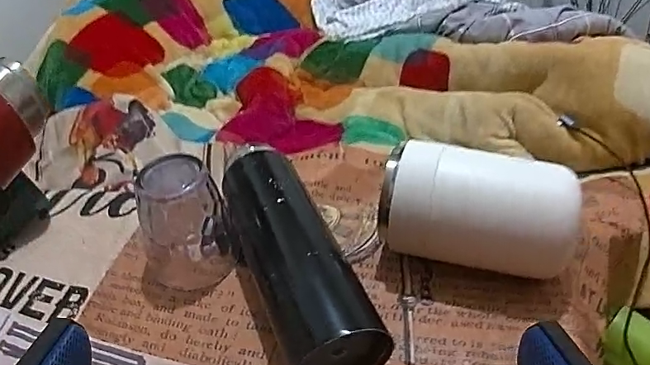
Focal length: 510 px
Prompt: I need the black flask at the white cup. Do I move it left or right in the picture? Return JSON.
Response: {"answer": "right"}

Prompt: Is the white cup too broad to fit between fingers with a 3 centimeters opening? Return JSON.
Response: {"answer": true}

